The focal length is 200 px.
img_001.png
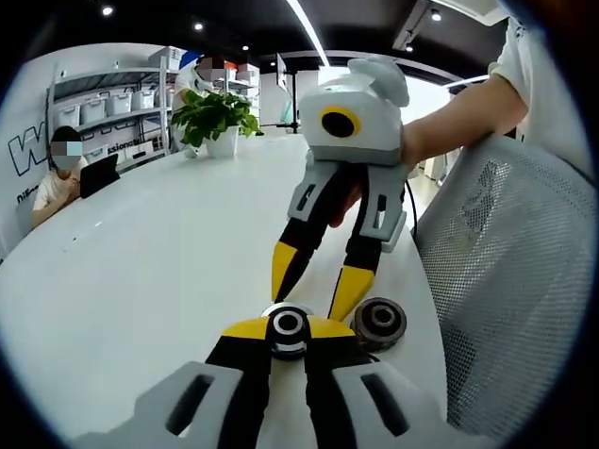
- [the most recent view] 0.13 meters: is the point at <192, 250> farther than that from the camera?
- Yes.
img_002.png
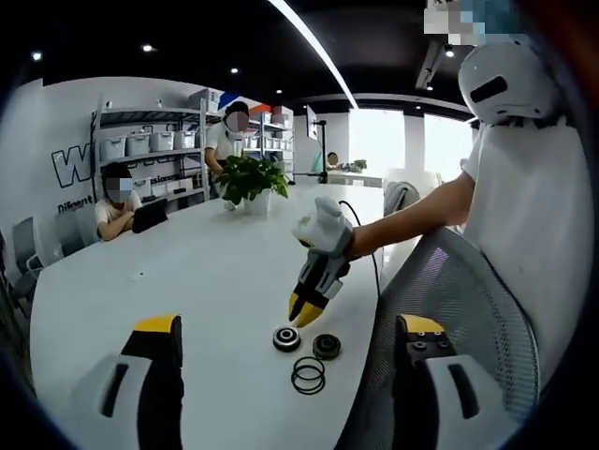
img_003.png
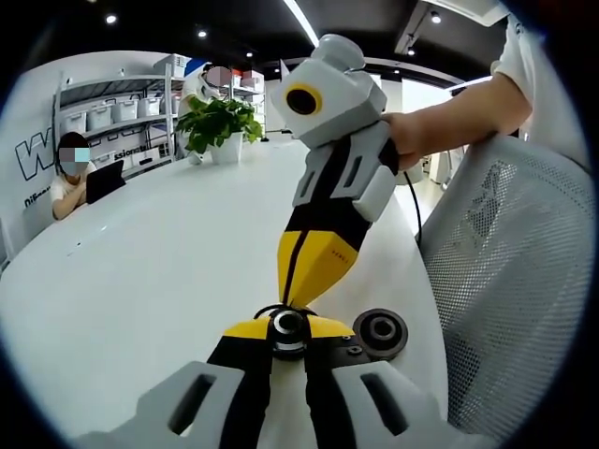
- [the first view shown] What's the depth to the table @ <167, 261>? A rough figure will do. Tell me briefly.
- About 0.20 meters.
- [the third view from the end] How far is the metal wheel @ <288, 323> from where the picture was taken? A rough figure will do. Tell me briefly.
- About 0.13 meters.
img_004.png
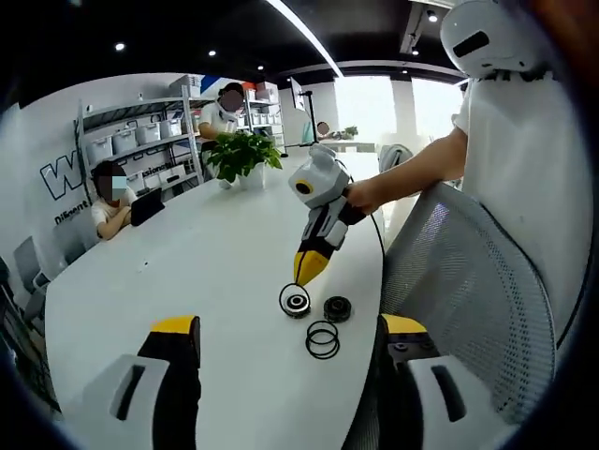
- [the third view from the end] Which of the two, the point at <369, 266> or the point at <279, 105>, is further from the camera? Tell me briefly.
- The point at <279, 105> is farther.
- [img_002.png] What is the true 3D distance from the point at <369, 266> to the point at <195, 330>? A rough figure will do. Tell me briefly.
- About 0.44 meters apart.
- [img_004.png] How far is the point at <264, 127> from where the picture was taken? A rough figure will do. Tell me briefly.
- I'd estimate 3.97 meters.
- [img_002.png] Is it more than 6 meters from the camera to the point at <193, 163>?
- No.
